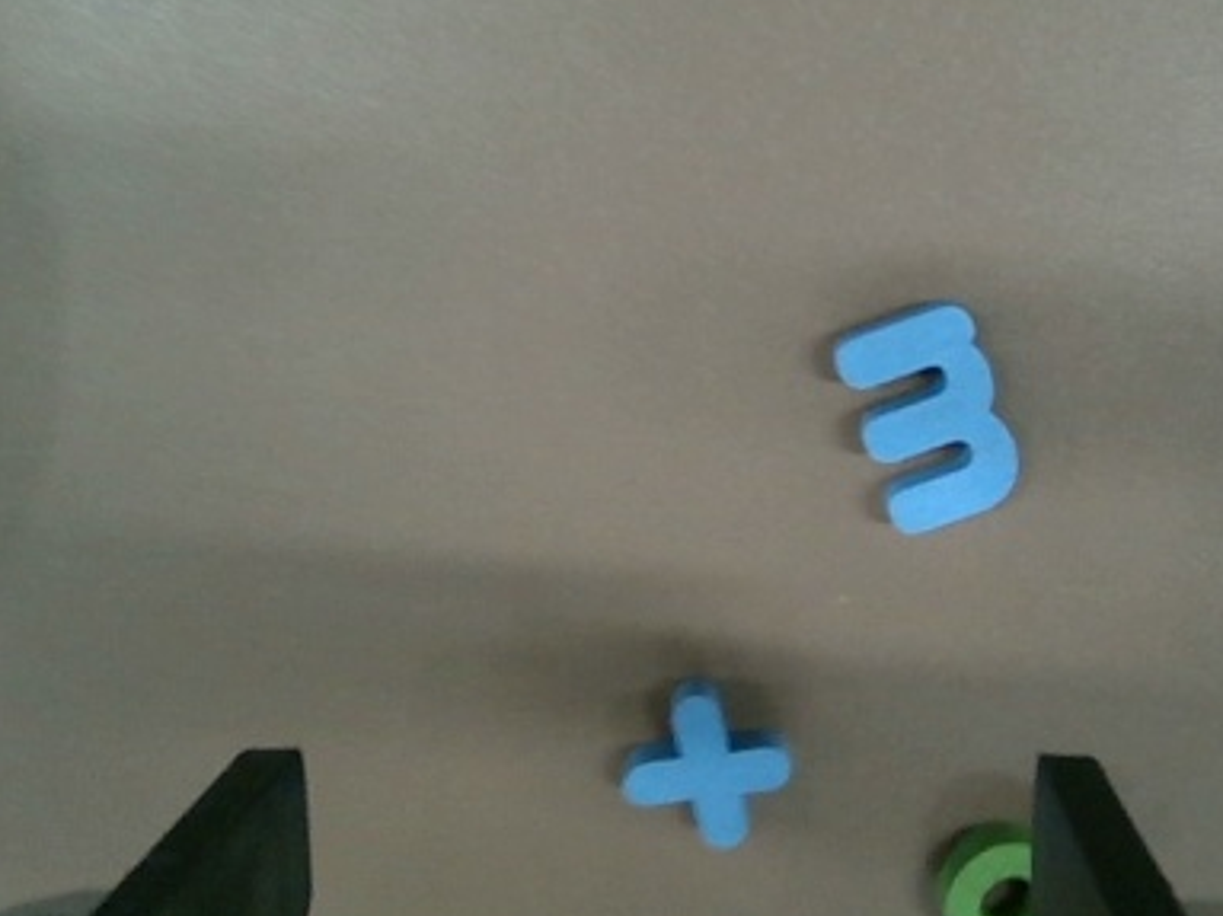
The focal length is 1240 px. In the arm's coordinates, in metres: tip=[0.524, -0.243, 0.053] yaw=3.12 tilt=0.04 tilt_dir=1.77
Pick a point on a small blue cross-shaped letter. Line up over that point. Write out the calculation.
Small blue cross-shaped letter: at (713, 767)
Where the gripper would land: (688, 659)
Offset right in the picture: about 0.004 m
Offset up in the picture: about -0.018 m
Picture right, in the arm's axes = (cos(yaw), sin(yaw)) = (cos(3.12), sin(3.12)) = (-1.000, 0.022)
Picture up, in the arm's axes = (-sin(yaw), cos(yaw)) = (-0.022, -1.000)
Move = offset right * picture right + offset up * picture up = 0.004 * (-1.000, 0.022) + (-0.018) * (-0.022, -1.000) = (-0.004, 0.018) m
Target = tip + move = (0.524, -0.243) + (-0.004, 0.018) = (0.520, -0.225) m
Distance to move = sqrt((-0.004)^2 + 0.018^2) = 0.018 m
Already lined up (within 0.02 m)? 0.018 < 0.02, so yes
